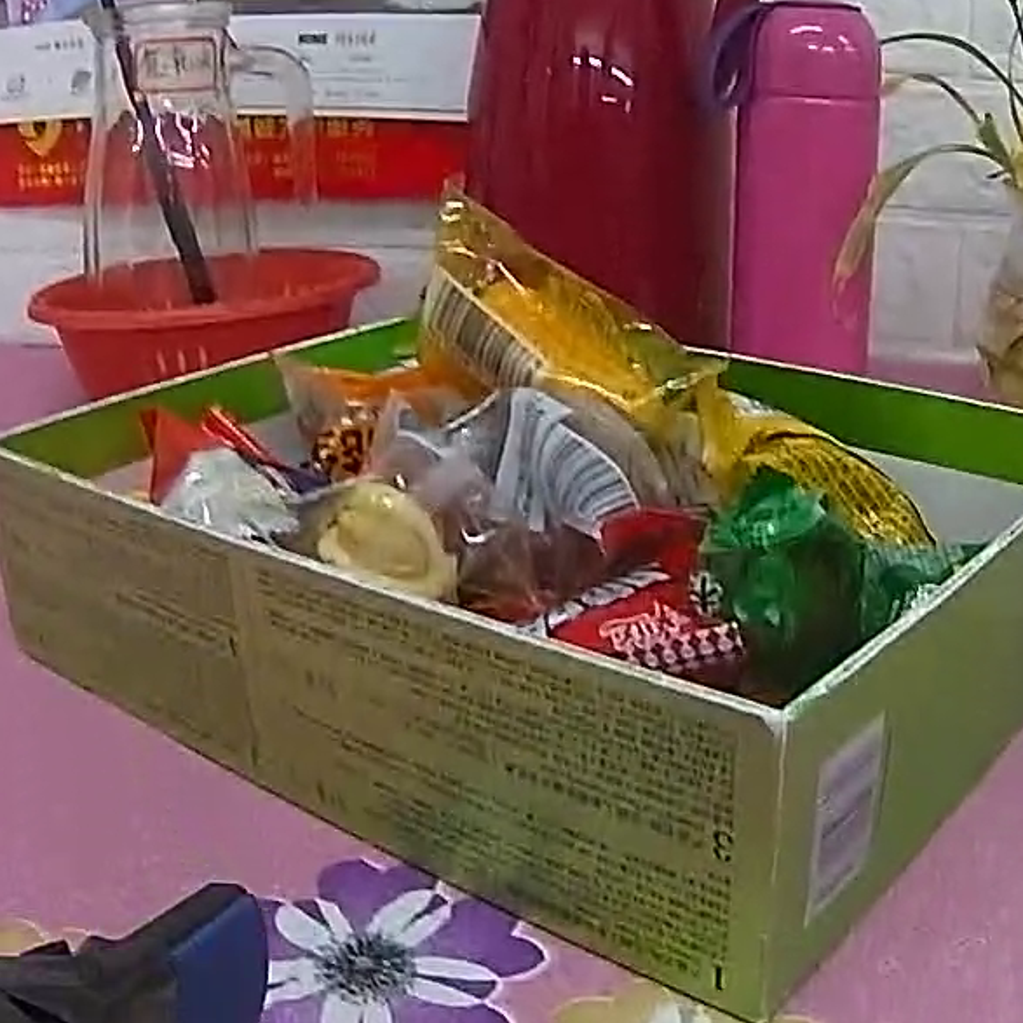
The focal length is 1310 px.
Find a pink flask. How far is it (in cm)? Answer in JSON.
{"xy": [804, 187], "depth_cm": 52.9}
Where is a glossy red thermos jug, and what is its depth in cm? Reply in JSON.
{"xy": [603, 74], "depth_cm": 56.6}
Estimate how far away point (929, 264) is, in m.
0.69
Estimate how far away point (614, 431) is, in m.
0.33
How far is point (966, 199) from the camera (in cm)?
67.7
